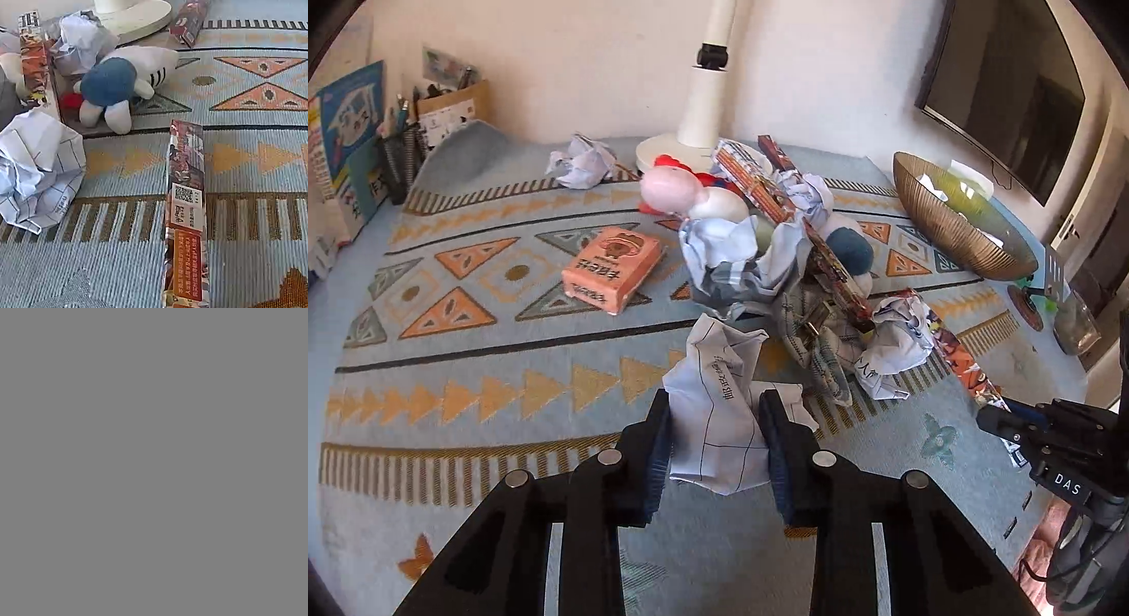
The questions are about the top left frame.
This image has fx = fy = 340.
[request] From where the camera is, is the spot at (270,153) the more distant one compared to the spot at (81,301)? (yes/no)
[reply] Yes.
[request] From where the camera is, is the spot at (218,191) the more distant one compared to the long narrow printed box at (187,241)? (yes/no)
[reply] Yes.
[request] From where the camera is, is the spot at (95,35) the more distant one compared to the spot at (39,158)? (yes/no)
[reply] Yes.
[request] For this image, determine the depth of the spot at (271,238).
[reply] 14.8 cm.
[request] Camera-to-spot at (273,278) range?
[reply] 13.3 cm.
